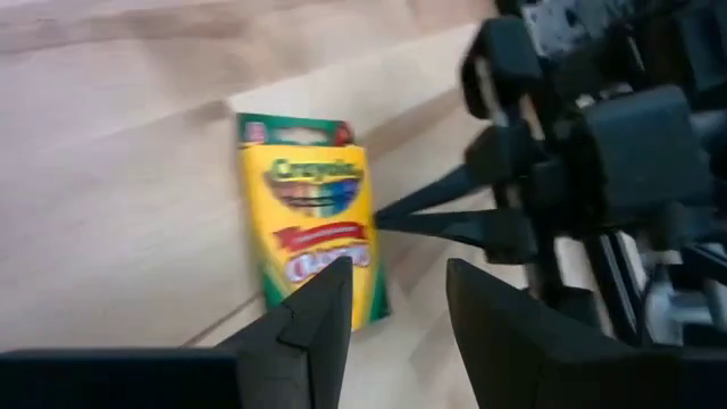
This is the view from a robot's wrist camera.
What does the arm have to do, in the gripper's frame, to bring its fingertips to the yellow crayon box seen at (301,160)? 43 mm to the left, then 15 mm up, then 84 mm forward
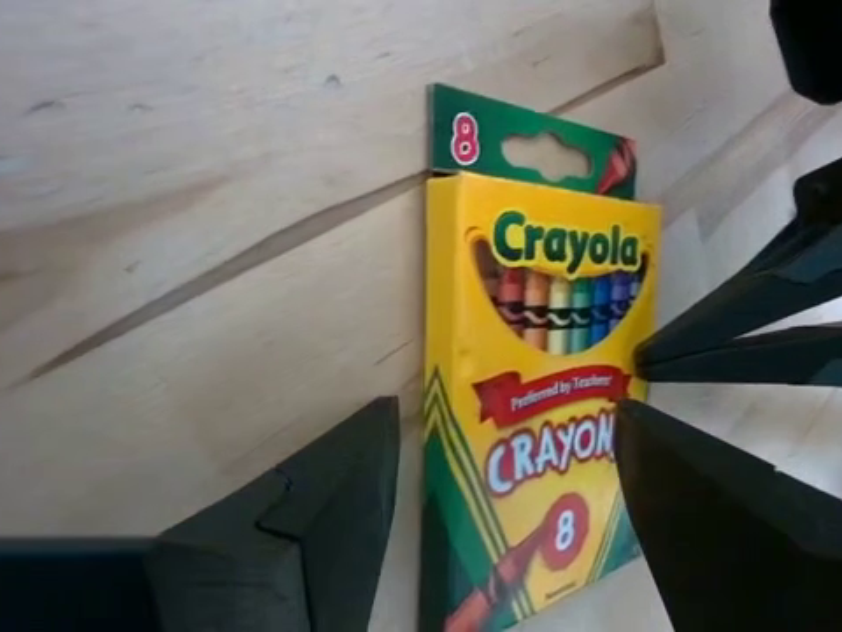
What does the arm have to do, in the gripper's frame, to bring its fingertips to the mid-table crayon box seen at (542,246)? 9 mm to the right, then 28 mm up, then 27 mm forward
